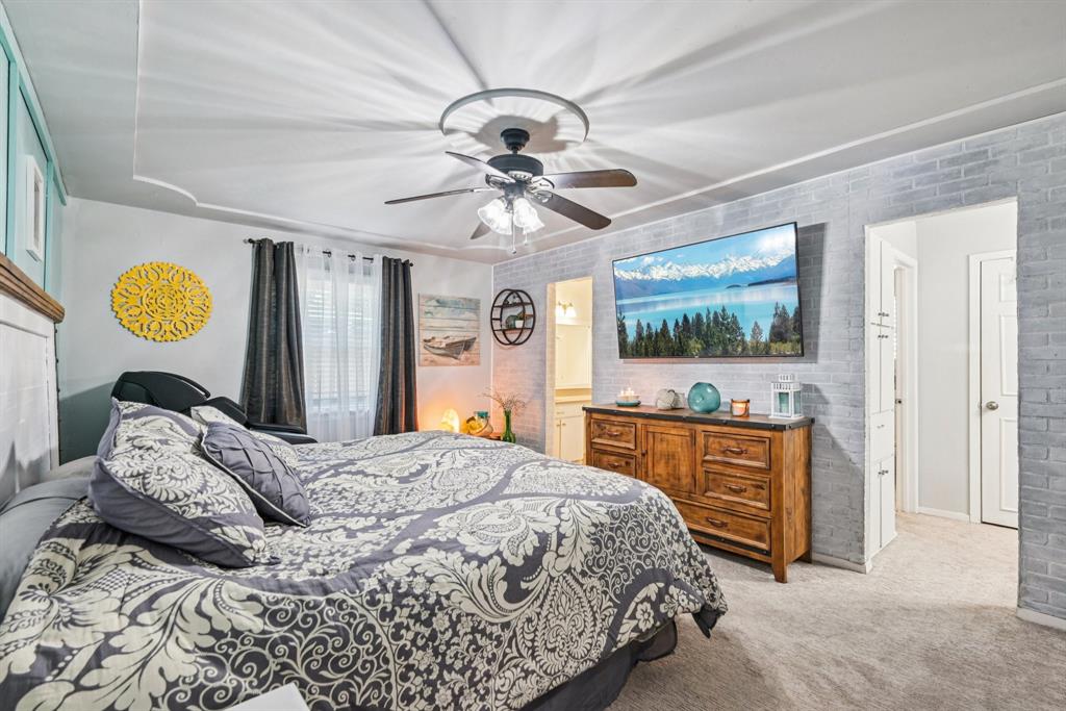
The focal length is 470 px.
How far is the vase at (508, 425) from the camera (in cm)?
460.0
